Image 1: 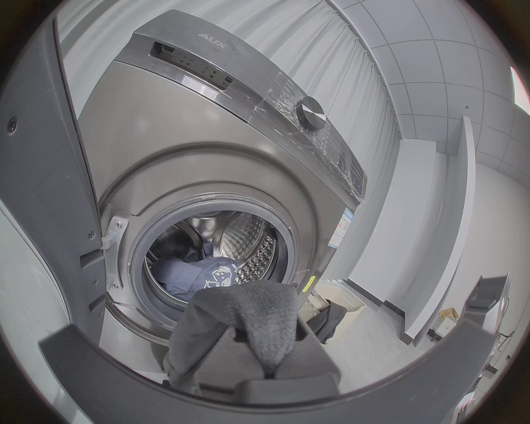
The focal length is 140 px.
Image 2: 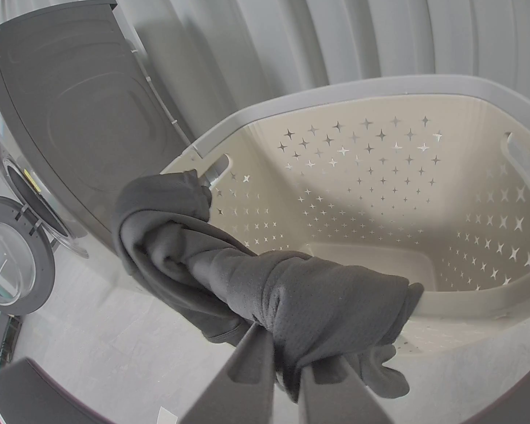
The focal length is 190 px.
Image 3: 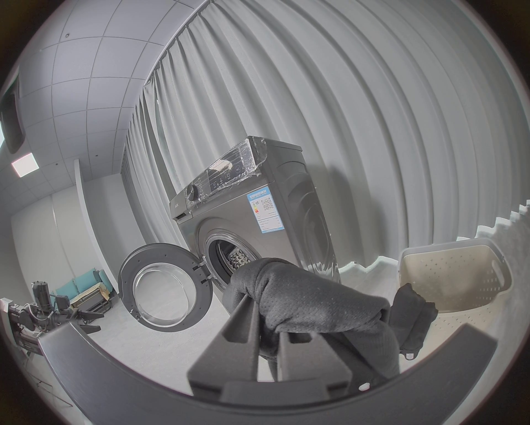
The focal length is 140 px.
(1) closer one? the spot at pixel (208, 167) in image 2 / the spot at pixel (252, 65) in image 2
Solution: spot at pixel (208, 167) in image 2
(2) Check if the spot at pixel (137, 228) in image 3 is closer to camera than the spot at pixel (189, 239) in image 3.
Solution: nope
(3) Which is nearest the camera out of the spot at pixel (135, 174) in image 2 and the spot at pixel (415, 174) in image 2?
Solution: spot at pixel (415, 174) in image 2
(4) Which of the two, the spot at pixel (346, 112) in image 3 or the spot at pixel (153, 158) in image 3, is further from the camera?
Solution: spot at pixel (153, 158) in image 3
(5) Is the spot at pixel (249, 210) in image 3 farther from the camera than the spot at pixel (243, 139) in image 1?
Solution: yep
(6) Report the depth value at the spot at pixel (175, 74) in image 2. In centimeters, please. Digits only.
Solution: 56.9
